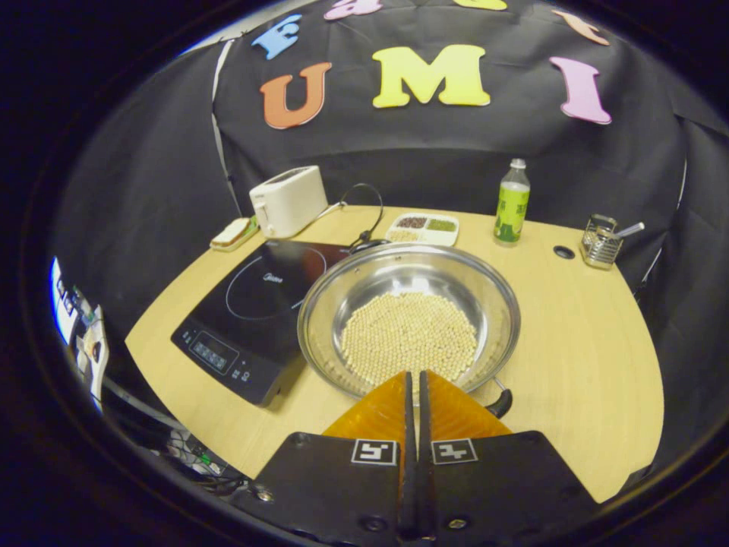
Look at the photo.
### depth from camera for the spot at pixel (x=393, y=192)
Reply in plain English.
Maybe 80.4 centimetres.

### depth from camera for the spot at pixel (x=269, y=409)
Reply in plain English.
Maybe 26.7 centimetres.

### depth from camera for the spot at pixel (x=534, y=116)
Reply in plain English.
Maybe 43.3 centimetres.

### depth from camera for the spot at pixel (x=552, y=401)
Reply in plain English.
Maybe 19.1 centimetres.

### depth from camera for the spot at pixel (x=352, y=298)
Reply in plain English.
Maybe 37.1 centimetres.

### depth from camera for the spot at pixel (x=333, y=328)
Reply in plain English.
Maybe 33.4 centimetres.

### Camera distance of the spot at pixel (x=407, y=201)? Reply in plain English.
80.6 centimetres.

